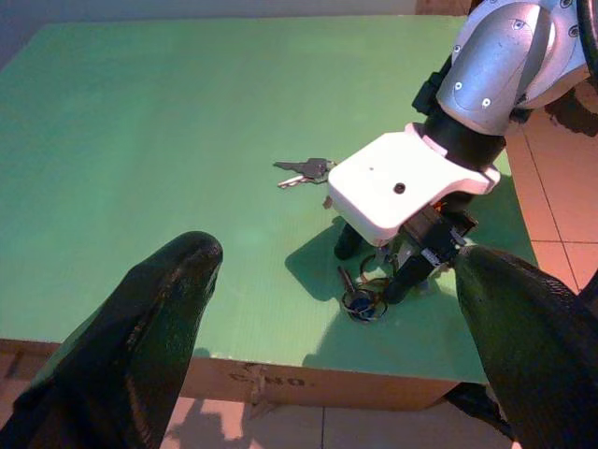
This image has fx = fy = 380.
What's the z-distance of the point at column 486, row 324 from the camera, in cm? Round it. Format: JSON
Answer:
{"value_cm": 9}
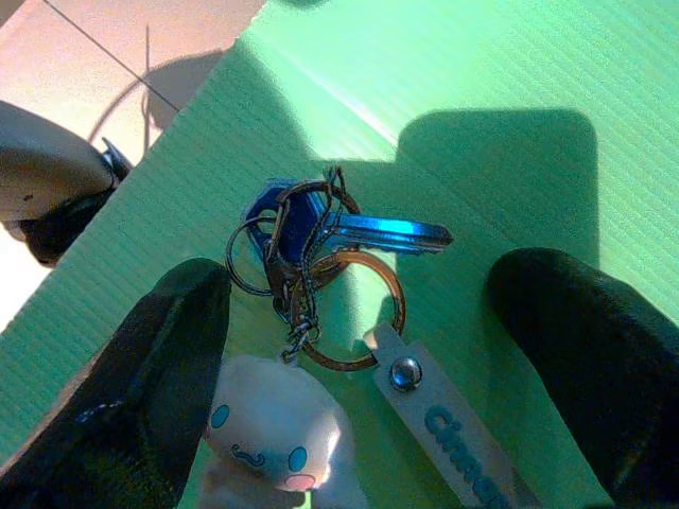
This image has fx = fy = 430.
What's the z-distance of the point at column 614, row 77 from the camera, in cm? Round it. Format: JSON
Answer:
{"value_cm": 11}
